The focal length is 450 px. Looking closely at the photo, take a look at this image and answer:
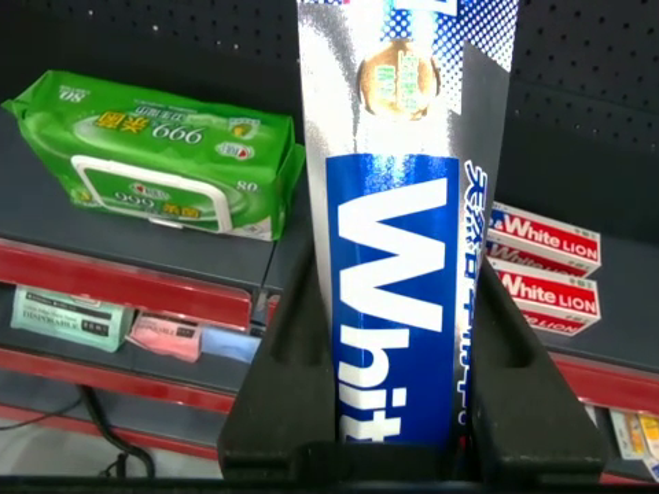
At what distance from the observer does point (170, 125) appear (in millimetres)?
340

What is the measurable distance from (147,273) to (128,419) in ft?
2.81

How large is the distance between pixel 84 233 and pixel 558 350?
425 millimetres

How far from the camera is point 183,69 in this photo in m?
0.53

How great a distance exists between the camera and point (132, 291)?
1.297ft

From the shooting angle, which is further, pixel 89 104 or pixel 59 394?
pixel 59 394

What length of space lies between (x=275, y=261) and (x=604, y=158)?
41.3 centimetres

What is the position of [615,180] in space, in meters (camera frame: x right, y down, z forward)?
(0.332, -0.077, 0.511)

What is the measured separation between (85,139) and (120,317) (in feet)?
1.59

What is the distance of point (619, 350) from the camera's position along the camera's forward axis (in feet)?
1.27

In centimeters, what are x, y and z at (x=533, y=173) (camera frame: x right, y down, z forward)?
(23.3, -8.4, 50.9)

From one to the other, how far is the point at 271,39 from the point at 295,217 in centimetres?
21.8

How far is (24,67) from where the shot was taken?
51.3 centimetres

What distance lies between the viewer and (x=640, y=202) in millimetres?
496

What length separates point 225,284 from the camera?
38.6 centimetres

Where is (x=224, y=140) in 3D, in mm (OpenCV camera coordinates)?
(-78, -78, 337)

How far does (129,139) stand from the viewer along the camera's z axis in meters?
0.33

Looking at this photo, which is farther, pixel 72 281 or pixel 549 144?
pixel 549 144

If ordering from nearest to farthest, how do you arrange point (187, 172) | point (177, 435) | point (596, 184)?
point (187, 172), point (596, 184), point (177, 435)

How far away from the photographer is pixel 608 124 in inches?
19.75

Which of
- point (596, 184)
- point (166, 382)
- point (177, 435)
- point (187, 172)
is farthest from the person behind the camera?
point (177, 435)

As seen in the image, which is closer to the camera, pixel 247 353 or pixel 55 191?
pixel 55 191

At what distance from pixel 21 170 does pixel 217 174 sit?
0.23 metres
